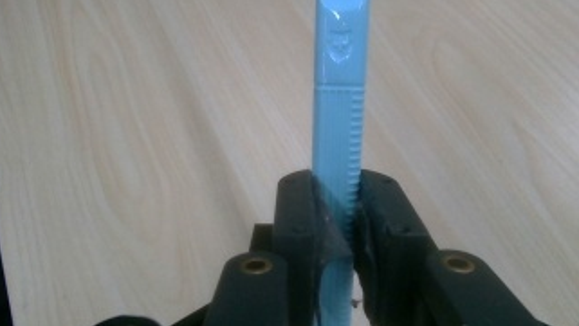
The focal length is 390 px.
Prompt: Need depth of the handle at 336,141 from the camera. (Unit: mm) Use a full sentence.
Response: From where the picture was taken, the handle at 336,141 is about 81 mm away.

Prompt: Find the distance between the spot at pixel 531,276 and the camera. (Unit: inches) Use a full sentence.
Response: Measured from the camera, the spot at pixel 531,276 is 6.8 in away.

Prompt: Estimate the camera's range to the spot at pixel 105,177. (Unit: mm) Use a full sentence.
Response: The estimated depth of the spot at pixel 105,177 from the camera is 194 mm.

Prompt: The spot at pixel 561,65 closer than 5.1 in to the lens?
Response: No

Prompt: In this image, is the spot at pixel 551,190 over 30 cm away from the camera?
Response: No

